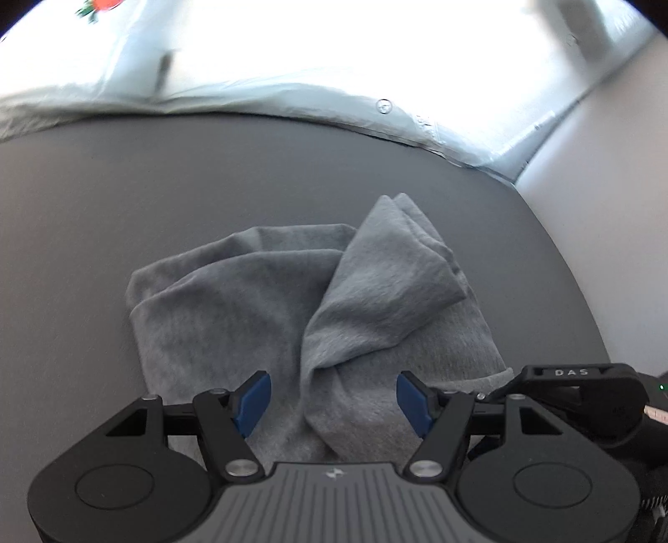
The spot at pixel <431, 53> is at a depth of 371 mm.
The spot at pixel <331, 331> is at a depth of 203 mm.
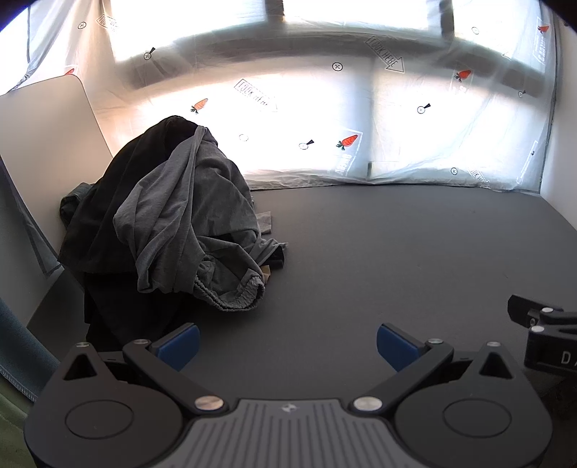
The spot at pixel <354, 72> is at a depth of 607 mm.
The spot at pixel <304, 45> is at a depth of 577 mm.
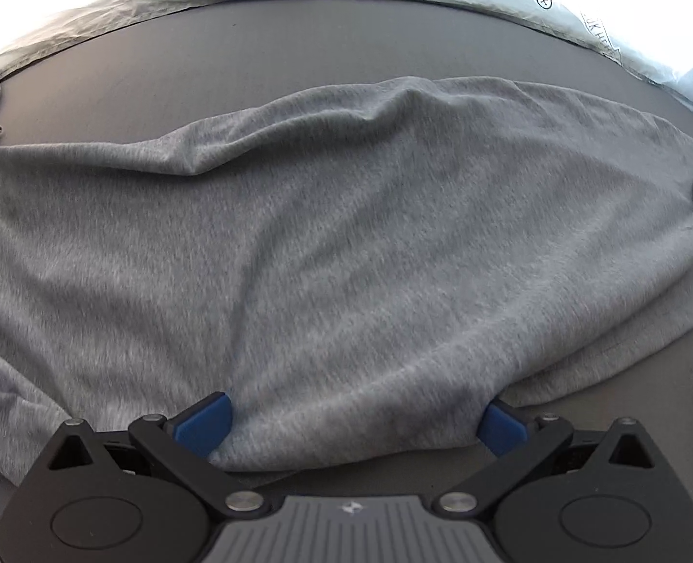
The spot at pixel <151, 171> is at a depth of 193 mm.
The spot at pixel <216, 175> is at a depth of 203 mm.
